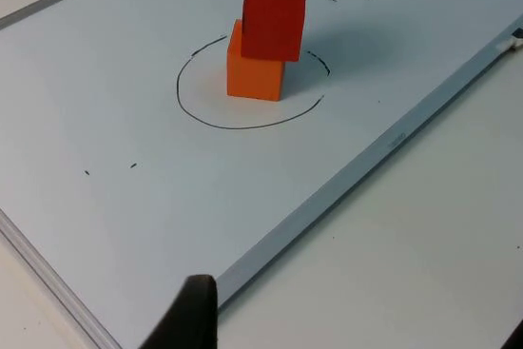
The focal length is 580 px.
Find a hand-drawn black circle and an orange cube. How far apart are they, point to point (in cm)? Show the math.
Hand-drawn black circle: pixel (272, 124), depth: about 51.5 cm
Orange cube: pixel (253, 78), depth: about 51.5 cm
Gap in the image plane: about 4.4 cm
Depth gap = 51.5 - 51.5 = 0.0 cm
Straight-line distance = sqrt(gap in the image plane^2 + depth gap^2) = sqrt(4.4^2 + 0.0^2) = 4.4 cm
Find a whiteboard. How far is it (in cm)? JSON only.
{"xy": [82, 111], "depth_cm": 52.5}
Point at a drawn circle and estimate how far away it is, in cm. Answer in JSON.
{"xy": [202, 97], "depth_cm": 53.5}
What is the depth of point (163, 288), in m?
0.41
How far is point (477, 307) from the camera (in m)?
0.41
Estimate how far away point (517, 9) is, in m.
0.63
